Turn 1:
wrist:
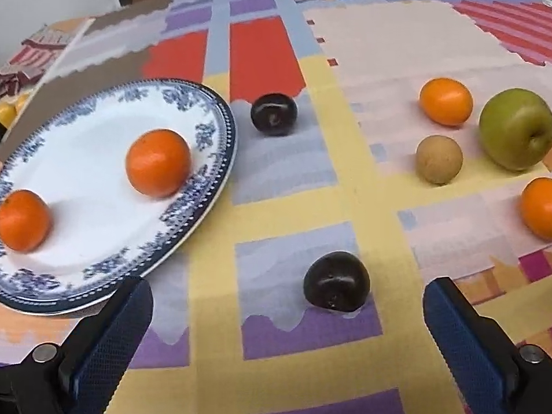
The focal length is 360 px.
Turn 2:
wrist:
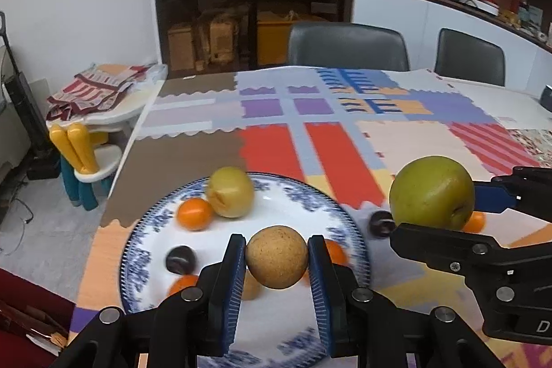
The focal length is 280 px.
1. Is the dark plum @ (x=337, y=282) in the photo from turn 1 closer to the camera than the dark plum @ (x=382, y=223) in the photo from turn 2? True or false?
true
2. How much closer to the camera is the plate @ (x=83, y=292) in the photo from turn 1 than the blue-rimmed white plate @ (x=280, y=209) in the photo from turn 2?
5.1 inches
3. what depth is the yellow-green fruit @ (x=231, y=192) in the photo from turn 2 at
9.7 inches
